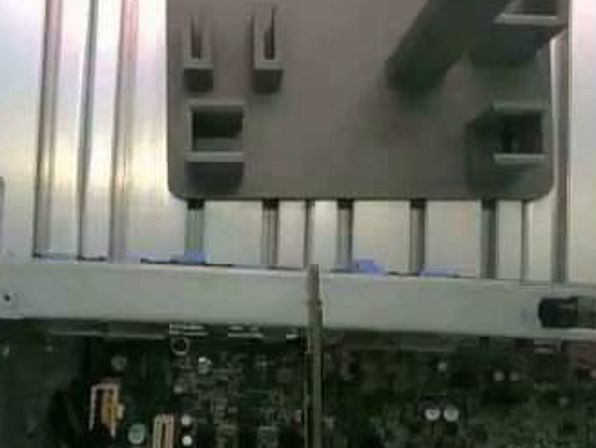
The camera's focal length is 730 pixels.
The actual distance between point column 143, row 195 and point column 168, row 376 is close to 10 centimeters.
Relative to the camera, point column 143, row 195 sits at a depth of 38 centimeters.
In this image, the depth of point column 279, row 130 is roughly 38 centimeters.
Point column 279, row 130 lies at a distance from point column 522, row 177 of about 13 centimeters.
